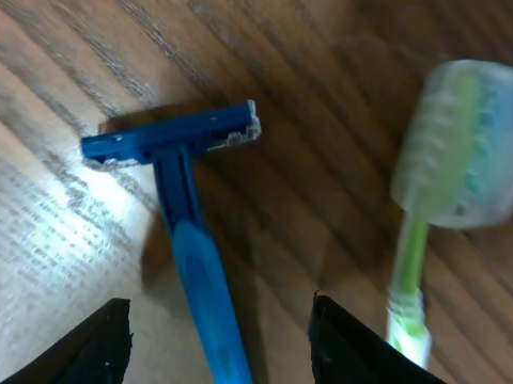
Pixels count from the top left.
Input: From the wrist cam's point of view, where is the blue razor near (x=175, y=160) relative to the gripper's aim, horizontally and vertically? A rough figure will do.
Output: Adjust 0.01 meters to the left and 0.04 meters up.
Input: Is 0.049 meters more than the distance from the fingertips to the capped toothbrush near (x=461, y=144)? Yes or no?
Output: no
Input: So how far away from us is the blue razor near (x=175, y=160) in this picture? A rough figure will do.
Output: 0.08 meters, roughly.
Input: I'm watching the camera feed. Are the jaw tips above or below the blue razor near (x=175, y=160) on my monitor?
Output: In the picture, the jaw tips are below the blue razor near (x=175, y=160).
